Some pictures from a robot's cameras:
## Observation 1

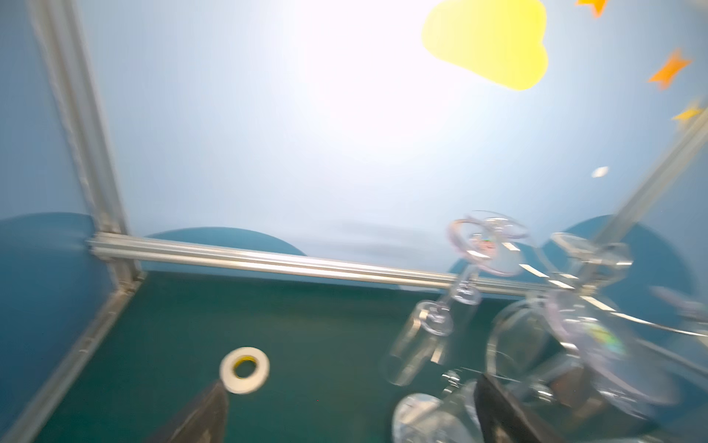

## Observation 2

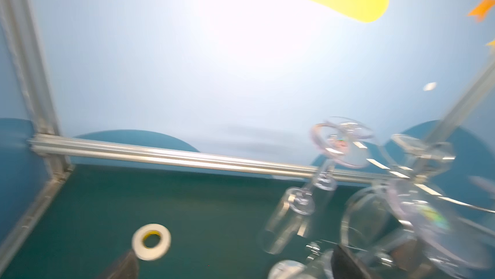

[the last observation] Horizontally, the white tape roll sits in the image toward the left.
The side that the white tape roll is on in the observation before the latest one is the left.
